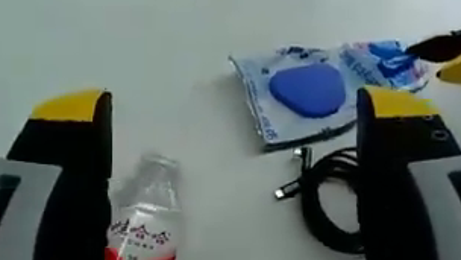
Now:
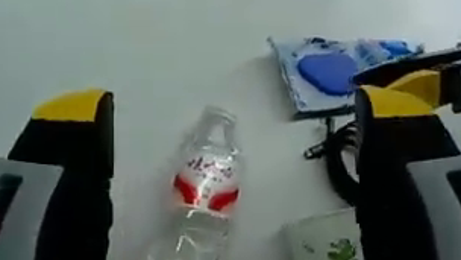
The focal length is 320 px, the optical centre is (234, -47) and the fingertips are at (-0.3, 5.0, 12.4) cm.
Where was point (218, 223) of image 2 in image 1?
out of view
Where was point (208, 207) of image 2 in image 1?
out of view
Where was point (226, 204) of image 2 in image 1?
out of view
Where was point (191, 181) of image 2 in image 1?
[115, 247]
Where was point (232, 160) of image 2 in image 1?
[168, 221]
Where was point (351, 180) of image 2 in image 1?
[329, 222]
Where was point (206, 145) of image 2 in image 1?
[140, 201]
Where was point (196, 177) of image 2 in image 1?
[121, 243]
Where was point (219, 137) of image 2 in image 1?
[157, 189]
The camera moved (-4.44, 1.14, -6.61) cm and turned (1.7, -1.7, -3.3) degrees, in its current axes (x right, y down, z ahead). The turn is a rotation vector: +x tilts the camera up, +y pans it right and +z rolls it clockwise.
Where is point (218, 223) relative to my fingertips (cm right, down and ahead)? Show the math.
In image 1: out of view, so can't triangulate
Depth by eye ≈ 15.6 cm
Right of the camera ≈ -1.1 cm
Down from the camera ≈ 18.0 cm
From the fingertips = (right, down, depth) − fingertips = (-1.1, 18.0, 15.6) − (-0.3, 5.0, 12.4) = (-0.8, 13.0, 3.2) cm
If I closed now, would that point be between the fingertips? no
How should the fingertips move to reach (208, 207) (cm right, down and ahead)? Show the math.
In image 1: out of view, so can't triangulate
Depth by eye ≈ 16.1 cm
Right of the camera ≈ -1.7 cm
Down from the camera ≈ 16.7 cm
From the fingertips = (right, down, depth) − fingertips = (-1.7, 16.7, 16.1) − (-0.3, 5.0, 12.4) = (-1.4, 11.7, 3.7) cm
If I closed now, would that point be between the fingertips? no
